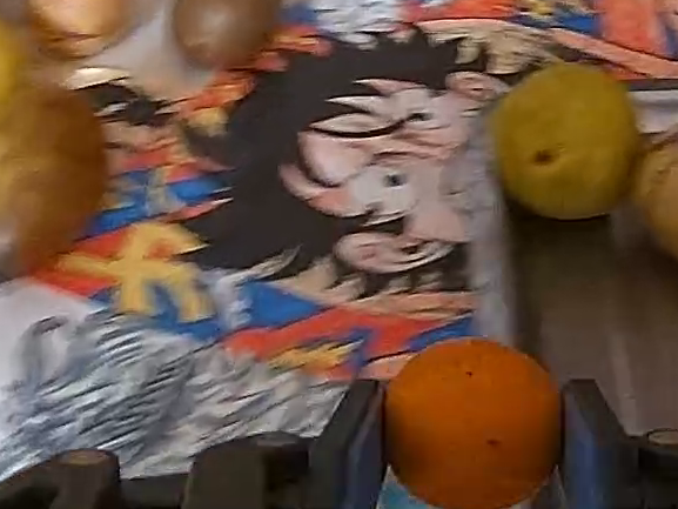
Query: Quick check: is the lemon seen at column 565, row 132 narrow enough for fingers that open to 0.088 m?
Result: yes
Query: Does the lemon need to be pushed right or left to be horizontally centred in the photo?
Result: left
